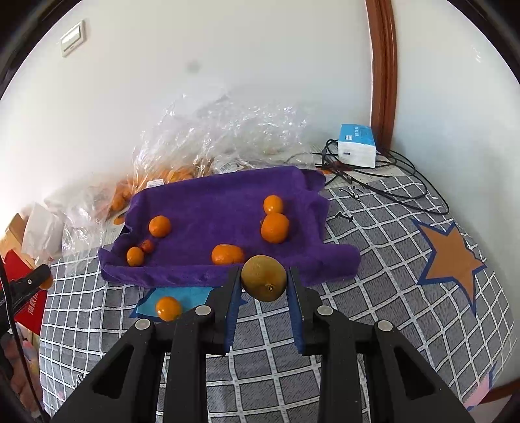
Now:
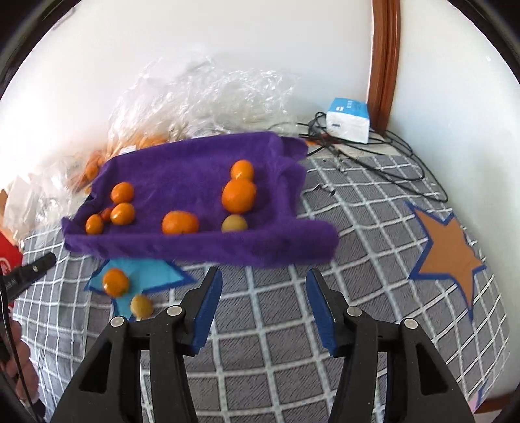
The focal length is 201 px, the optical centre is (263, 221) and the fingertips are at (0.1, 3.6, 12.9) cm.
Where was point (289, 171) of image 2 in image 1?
[315, 204]
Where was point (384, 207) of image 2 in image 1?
[394, 227]
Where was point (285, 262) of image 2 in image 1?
[319, 280]
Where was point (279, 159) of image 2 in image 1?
[305, 194]
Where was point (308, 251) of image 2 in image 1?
[337, 269]
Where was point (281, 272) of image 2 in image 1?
[316, 288]
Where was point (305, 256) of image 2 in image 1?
[334, 274]
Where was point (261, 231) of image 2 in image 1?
[297, 256]
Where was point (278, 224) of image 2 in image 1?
[313, 250]
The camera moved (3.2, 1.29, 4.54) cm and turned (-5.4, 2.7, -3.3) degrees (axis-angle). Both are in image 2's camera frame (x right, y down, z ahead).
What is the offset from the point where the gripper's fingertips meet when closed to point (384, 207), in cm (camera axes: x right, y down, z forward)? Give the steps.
In image 1: (394, 227)
Lens distortion: too large to triangulate
Depth ≈ 23.5 cm
Right of the camera ≈ 16.3 cm
Down from the camera ≈ -1.9 cm
Offset = (right, down, depth) - fingertips = (16.3, -1.9, 23.5) - (0.1, 3.6, 12.9) = (16.2, -5.5, 10.6) cm
Would the fingertips close on that exact spot? no
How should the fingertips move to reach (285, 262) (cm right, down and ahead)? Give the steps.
In image 1: (319, 280)
Lens distortion: too large to triangulate
Depth ≈ 19.5 cm
Right of the camera = (x - centre x) · depth / focal length = (285 - 263) · 19.5 / 201 = 2.1 cm
Down from the camera = (y - centre y) · depth / focal length = (262 - 221) · 19.5 / 201 = 4.0 cm
Offset = (right, down, depth) - fingertips = (2.1, 4.0, 19.5) - (0.1, 3.6, 12.9) = (2.0, 0.4, 6.6) cm
Would the fingertips close on that exact spot? no
